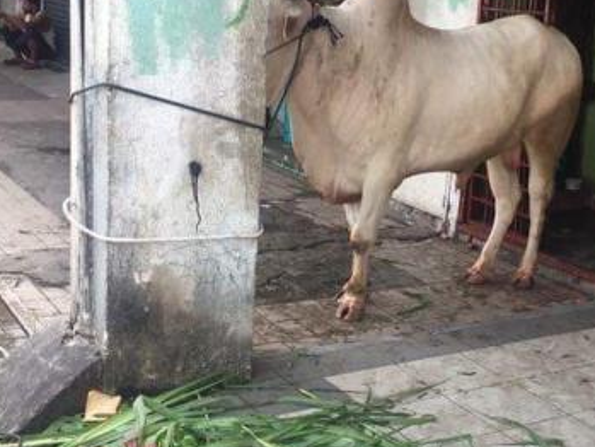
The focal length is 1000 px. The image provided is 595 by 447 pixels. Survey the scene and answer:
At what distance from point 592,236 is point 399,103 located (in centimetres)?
247

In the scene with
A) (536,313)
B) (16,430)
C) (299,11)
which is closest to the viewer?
(16,430)

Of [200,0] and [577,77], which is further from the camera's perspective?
[577,77]

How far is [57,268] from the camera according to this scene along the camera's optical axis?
5577mm

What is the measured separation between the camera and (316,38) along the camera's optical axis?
14.8 ft

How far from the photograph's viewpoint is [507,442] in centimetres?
369

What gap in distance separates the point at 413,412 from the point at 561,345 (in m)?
1.13

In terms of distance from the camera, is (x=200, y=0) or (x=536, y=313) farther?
(x=536, y=313)

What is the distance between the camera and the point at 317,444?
3.47m

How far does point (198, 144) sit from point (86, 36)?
1.84ft

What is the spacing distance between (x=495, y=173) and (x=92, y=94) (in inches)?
111

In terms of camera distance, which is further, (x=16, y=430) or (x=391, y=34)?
(x=391, y=34)

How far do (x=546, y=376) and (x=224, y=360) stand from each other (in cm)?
141

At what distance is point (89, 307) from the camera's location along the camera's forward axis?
3909mm

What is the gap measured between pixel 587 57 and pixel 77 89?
185 inches

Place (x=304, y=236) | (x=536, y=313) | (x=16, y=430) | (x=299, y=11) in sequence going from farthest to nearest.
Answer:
(x=304, y=236)
(x=536, y=313)
(x=299, y=11)
(x=16, y=430)

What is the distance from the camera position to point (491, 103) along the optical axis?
5132mm

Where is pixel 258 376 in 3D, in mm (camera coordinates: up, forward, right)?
(-641, 4235, -163)

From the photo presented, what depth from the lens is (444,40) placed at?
5130 mm

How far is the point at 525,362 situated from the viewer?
14.7 ft

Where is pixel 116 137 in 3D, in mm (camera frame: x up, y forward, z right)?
(312, 3695, -653)

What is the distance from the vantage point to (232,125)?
389cm

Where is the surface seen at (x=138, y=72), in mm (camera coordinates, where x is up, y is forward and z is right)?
(546, 3679, -570)
